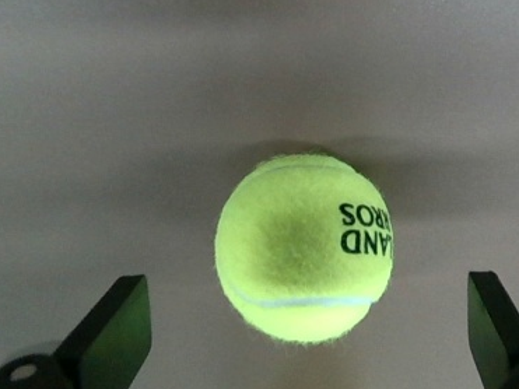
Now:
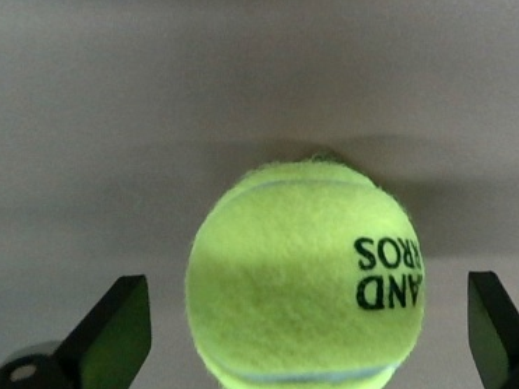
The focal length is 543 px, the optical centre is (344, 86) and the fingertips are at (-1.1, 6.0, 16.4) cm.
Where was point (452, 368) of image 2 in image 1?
[428, 325]
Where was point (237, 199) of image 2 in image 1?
[254, 179]
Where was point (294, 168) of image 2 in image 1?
[296, 158]
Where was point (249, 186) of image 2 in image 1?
[263, 171]
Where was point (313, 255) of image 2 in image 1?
[310, 213]
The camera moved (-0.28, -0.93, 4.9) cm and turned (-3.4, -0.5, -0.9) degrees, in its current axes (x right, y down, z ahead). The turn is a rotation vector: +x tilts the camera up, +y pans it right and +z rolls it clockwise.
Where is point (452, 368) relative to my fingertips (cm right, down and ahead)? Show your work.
Match in image 1: (428, 325)
Lens distortion: small
Corrected for the turn = (428, 325) rotated by (3.4, 0.5, 0.9) degrees = (427, 289)
Shift in y = 289 - 368 = -79 px
Pixels from centre = 289 - 86 = 203 px
Depth = (focal length * move down - pixels from centre * move ahead) / shift = (543 * (-0.93) - 203 * 4.9) / (-79) = (-504.99 - 994.7) / (-79) = -1499.69 / (-79) = 19.0 cm
Right of the camera = (x - centre x) * depth / focal length = (452 - 344) * 19.0 / 543 = 3.8 cm
Down from the camera = (y - centre y) * depth / focal length = (368 - 86) * 19.0 / 543 = 9.9 cm
From the fingertips = (right, down, depth) - fingertips = (3.8, 9.9, 19.0) - (-1.1, 6.0, 16.4) = (4.9, 3.9, 2.6) cm
Between the fingers? no
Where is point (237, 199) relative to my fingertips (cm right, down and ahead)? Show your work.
Match in image 1: (254, 179)
Lens distortion: small
Corrected for the turn = (254, 179) rotated by (3.4, 0.5, 0.9) degrees = (258, 145)
Shift in y = 145 - 199 = -54 px
Pixels from centre = 145 - 86 = 59 px
Depth = (focal length * move down - pixels from centre * move ahead) / shift = (543 * (-0.93) - 59 * 4.9) / (-54) = (-504.99 - 289.1) / (-54) = -794.09 / (-54) = 14.7 cm
Right of the camera = (x - centre x) * depth / focal length = (237 - 344) * 14.7 / 543 = -2.9 cm
Down from the camera = (y - centre y) * depth / focal length = (199 - 86) * 14.7 / 543 = 3.1 cm
From the fingertips = (right, down, depth) - fingertips = (-2.9, 3.1, 14.7) - (-1.1, 6.0, 16.4) = (-1.8, -2.9, -1.7) cm
Between the fingers? no
